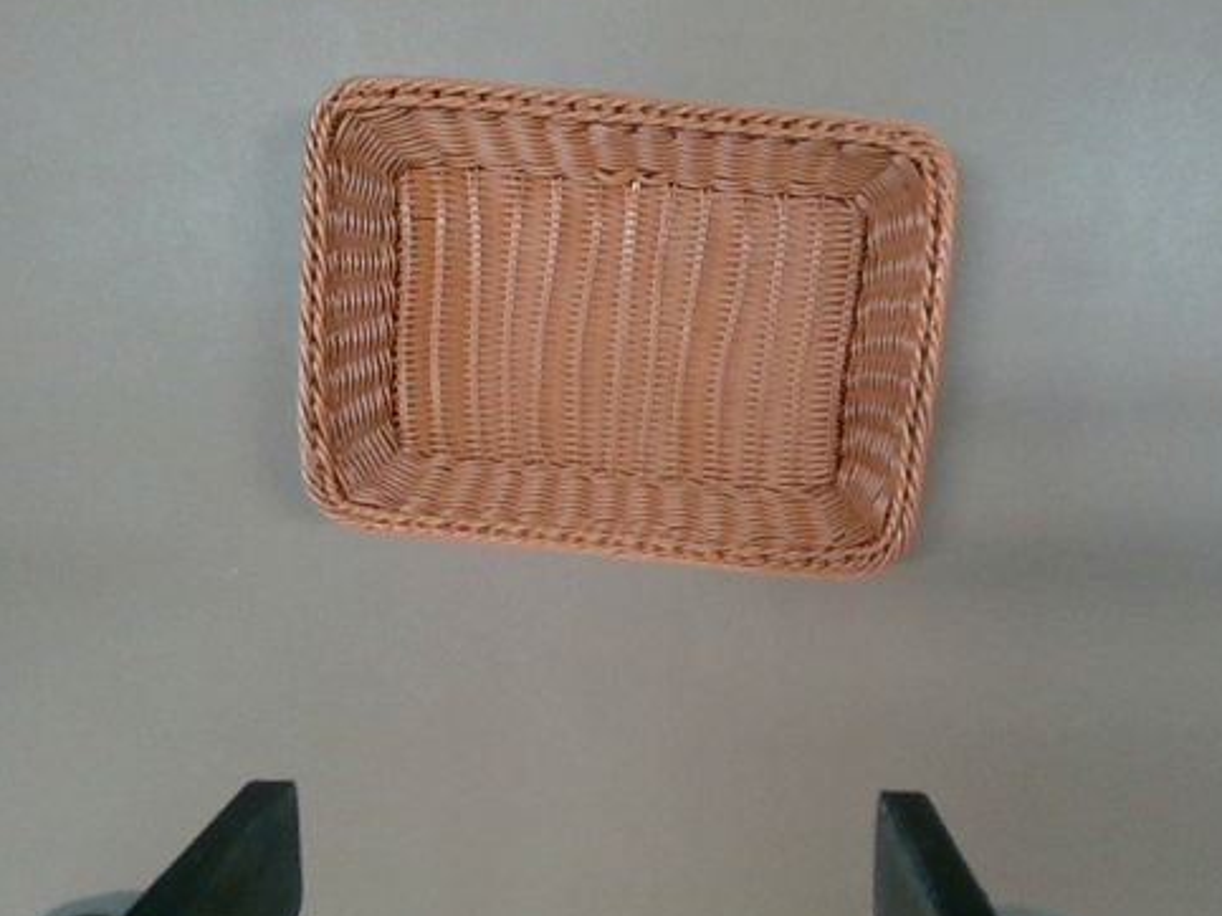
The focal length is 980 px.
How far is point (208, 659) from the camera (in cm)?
63.6
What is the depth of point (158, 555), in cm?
62.4
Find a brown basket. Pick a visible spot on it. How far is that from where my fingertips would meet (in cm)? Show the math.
Where the fingertips would meet: at (589, 844), depth ≈ 16.4 cm
Brown basket: at (633, 325), depth ≈ 58.7 cm
Forward = object depth - fingertip depth = 58.7 - 16.4 = 42.3 cm
Right of the fingertips ≈ 0.0 cm
Down from the fingertips ≈ -15.1 cm
Total distance = sqrt(forward^2 + right^2 + down^2) = sqrt(42.3^2 + 0.0^2 + (-15.1)^2) = 44.9 cm
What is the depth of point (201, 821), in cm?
65.6
